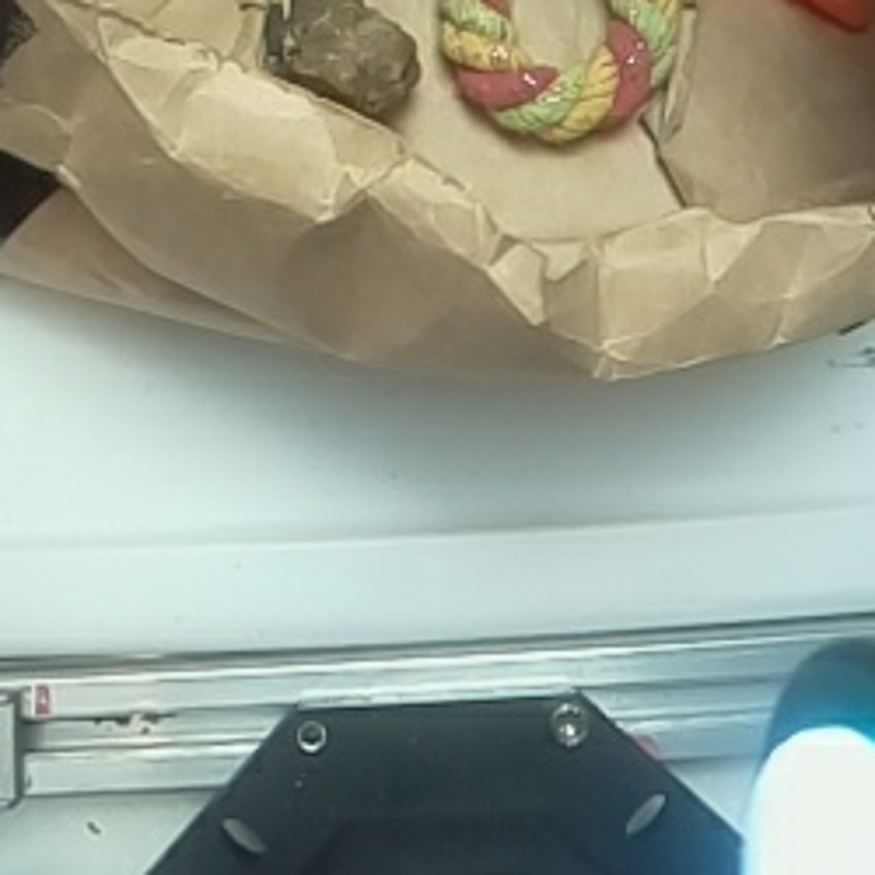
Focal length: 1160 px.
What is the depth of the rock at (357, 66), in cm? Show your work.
Real size: about 4.1 cm
Edges: (275, 4), (406, 103)
Size in the image = sqrt((406 - 275)^2 + (103 - 4)^2) = 164 px
Distance from the camera = focal length * real size / size in the image = 1160 * 4.1 / 164 = 29.0 cm
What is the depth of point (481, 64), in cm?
28.2
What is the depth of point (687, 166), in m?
0.29
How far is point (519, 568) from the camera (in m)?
0.28
